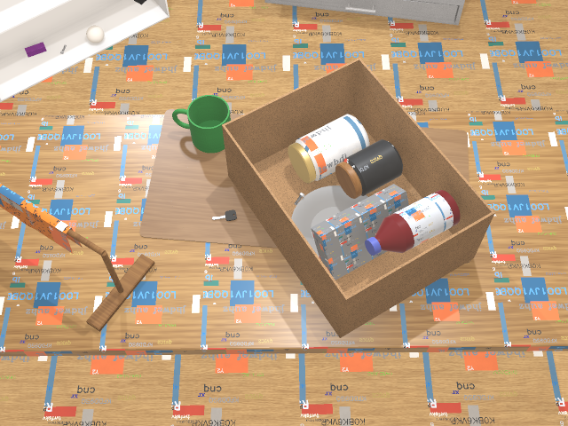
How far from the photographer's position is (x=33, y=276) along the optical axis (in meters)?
1.413

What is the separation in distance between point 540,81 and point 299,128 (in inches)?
65.12

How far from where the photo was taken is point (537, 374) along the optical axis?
7.506 feet

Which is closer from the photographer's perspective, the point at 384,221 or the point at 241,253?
the point at 384,221

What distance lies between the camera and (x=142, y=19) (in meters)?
3.005

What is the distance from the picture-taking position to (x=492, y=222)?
1464 mm

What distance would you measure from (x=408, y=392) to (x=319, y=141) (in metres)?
1.097

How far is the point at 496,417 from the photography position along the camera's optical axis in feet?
7.295

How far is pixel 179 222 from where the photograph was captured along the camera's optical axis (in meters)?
1.466

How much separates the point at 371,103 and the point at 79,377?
1.327 meters

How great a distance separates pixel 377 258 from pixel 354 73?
0.361 metres

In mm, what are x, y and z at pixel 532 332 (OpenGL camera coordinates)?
(440, -212, -1353)

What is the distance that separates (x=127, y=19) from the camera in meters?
3.005

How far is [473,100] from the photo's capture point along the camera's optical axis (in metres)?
2.804

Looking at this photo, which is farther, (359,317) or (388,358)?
(388,358)

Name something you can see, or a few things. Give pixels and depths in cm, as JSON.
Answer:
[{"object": "jar", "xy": [327, 147], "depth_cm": 144.3}]

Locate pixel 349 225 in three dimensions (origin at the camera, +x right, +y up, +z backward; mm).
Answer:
(113, -22, -1321)
